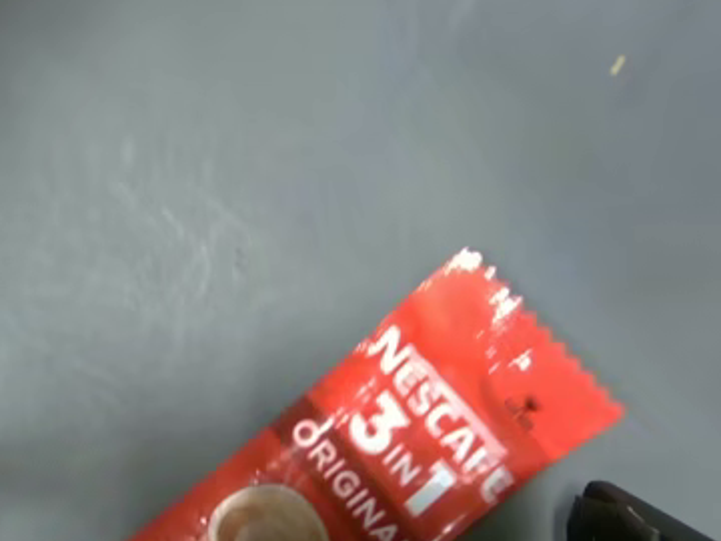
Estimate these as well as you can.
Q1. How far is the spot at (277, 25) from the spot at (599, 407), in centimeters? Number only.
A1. 8.1

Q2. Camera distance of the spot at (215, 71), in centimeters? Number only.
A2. 10.8

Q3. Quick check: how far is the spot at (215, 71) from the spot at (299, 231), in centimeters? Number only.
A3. 3.1

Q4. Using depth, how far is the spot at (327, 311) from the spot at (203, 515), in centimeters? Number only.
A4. 3.7

